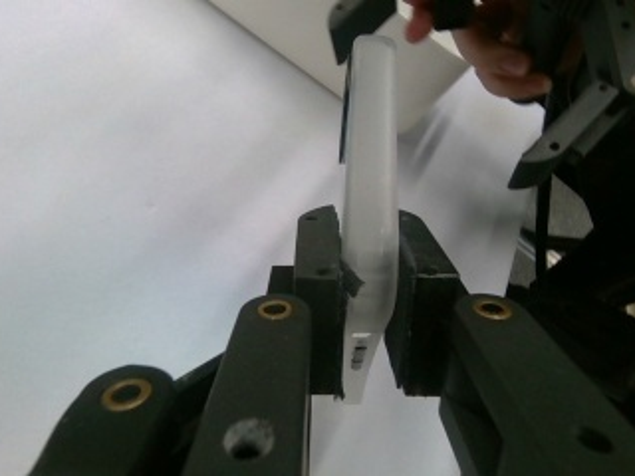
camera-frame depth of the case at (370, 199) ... 9.2cm
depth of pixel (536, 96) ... 24.4cm
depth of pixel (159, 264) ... 24.6cm
